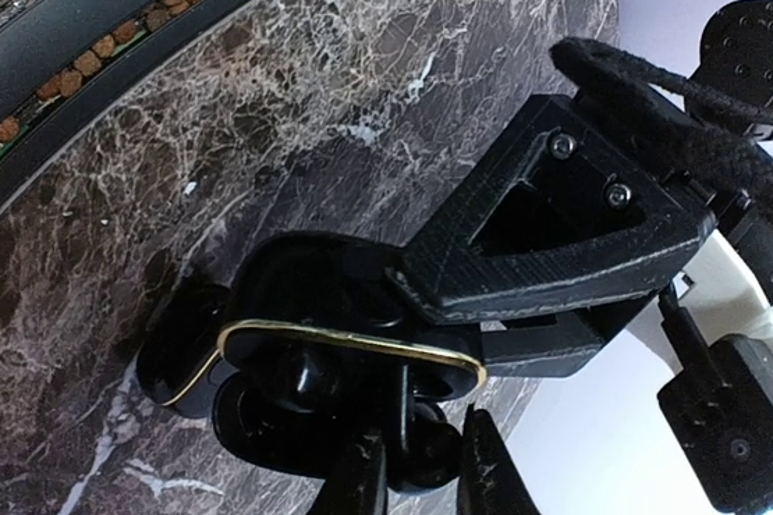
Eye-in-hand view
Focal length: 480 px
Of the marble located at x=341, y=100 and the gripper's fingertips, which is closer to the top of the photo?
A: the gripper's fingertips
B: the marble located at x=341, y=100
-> B
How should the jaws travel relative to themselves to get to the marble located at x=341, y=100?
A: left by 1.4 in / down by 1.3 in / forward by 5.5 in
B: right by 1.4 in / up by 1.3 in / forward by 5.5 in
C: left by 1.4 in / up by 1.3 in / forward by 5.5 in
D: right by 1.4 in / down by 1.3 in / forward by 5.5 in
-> C
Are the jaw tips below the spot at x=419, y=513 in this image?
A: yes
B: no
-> B
